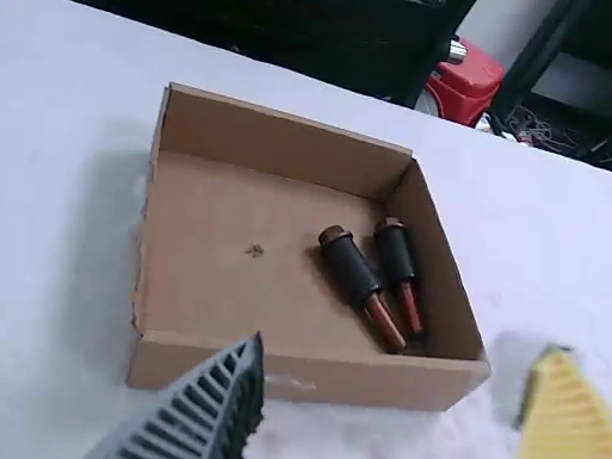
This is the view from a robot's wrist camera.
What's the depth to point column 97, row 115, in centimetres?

31.0 centimetres

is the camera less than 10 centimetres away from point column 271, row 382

no

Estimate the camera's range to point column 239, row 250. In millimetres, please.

278 millimetres

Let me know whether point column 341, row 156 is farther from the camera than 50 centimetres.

no

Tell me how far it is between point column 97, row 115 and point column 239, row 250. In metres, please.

0.120 metres

